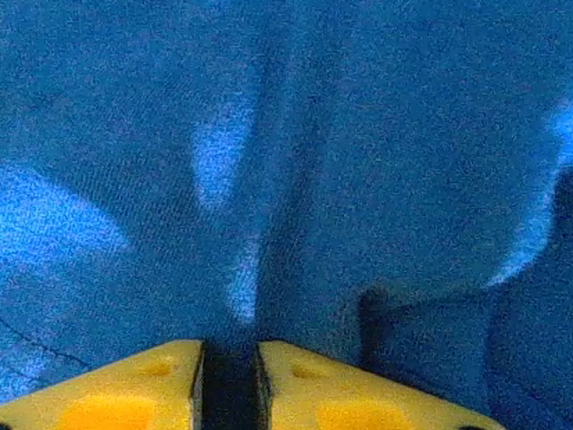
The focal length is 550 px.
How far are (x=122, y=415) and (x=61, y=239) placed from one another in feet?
0.11

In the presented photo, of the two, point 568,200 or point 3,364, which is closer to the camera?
point 568,200

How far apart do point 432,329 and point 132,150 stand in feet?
0.17

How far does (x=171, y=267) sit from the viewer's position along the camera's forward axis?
0.09 meters

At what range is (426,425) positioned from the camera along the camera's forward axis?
0.07 meters

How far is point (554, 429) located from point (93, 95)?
8.3cm

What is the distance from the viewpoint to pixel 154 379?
7.6 centimetres

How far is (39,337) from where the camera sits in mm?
96

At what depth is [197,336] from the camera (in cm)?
9.0

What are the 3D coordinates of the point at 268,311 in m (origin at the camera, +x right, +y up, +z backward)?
(-0.003, -0.015, -0.086)

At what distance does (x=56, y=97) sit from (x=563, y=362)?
86 mm

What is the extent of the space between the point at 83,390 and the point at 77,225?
2.9cm

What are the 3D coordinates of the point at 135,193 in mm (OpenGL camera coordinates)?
(-25, 3, -87)

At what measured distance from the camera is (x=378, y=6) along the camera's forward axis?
0.247 ft

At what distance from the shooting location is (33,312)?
0.10 meters

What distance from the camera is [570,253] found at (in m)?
0.08

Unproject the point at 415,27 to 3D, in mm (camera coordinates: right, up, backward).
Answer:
(18, 26, -75)

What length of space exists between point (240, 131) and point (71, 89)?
0.03 m

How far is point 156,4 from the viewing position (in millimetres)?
83
